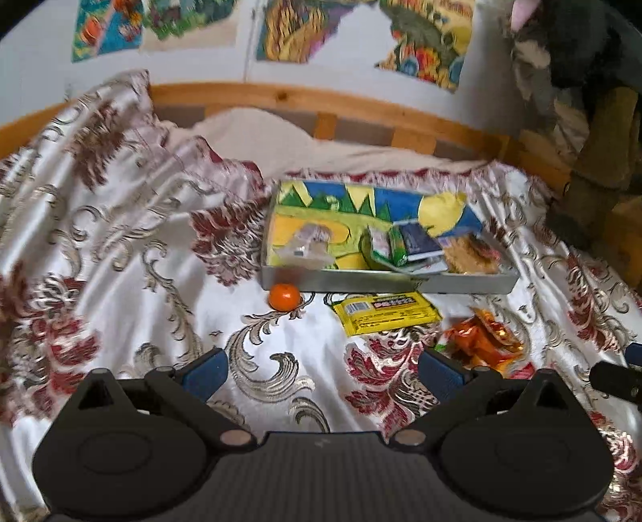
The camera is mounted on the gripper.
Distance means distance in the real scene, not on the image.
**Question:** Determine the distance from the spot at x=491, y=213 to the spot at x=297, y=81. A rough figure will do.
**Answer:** Approx. 532 millimetres

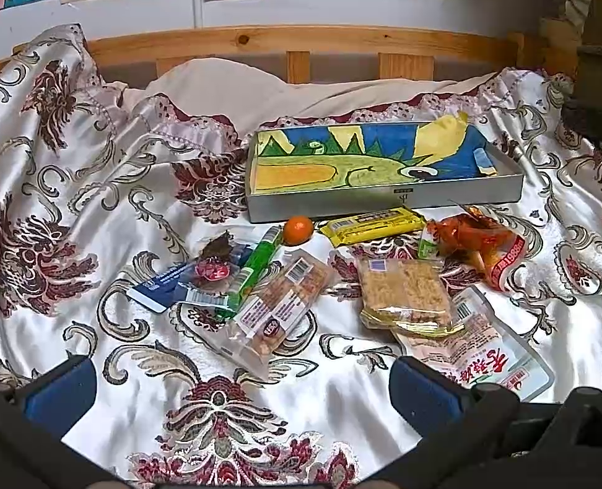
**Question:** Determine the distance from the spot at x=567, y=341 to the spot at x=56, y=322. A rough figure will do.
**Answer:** Approx. 414 millimetres

